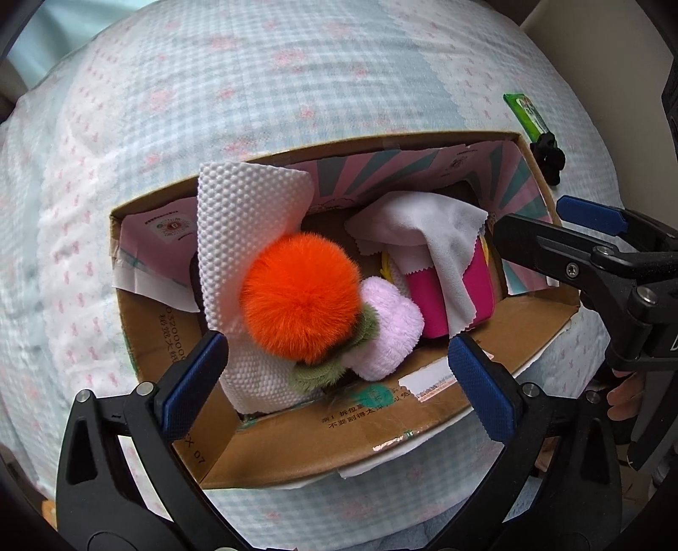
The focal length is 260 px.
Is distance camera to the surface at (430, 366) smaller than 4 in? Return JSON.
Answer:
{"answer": false}
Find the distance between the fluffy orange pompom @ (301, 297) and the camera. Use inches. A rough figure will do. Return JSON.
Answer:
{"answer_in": 5}
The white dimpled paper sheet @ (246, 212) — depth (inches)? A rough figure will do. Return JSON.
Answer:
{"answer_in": 5}
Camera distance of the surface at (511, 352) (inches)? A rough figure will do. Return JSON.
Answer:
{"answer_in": 6}
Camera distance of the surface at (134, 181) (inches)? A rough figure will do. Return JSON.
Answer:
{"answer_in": 8}
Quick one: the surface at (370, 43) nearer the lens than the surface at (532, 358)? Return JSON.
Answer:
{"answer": false}
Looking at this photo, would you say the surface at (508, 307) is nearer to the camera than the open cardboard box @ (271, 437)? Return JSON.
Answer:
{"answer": false}
